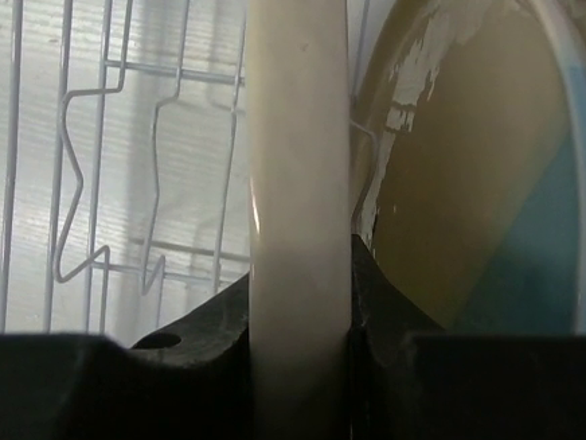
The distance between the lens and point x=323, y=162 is 3 in.
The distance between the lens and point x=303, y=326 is 3 in.
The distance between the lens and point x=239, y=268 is 12 in.
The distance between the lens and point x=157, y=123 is 12 in.
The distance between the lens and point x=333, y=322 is 3 in.
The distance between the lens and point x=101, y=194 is 12 in.
